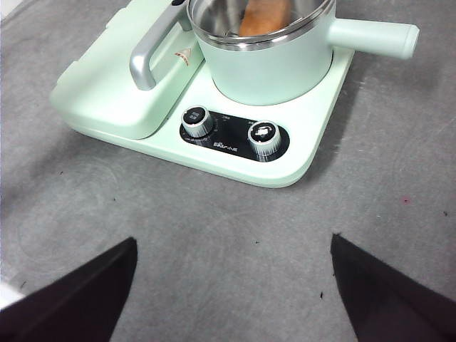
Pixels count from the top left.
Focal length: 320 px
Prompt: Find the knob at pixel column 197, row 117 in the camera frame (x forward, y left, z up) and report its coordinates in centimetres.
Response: [36.3, 4.2, 5.9]

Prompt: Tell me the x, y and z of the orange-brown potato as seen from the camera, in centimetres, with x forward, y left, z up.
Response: [33.5, -3.4, 16.0]

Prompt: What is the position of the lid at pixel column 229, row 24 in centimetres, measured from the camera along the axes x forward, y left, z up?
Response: [38.0, 0.6, 17.1]

